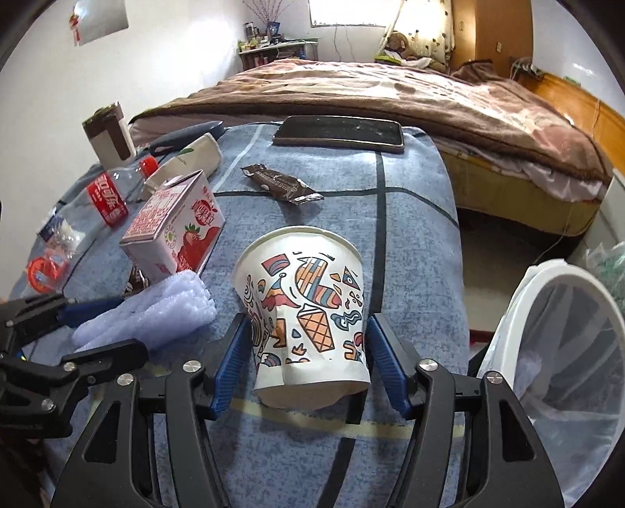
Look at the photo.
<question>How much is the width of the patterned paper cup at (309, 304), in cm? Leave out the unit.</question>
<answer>5.0</answer>
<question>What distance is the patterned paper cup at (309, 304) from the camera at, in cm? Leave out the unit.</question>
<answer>9.5</answer>
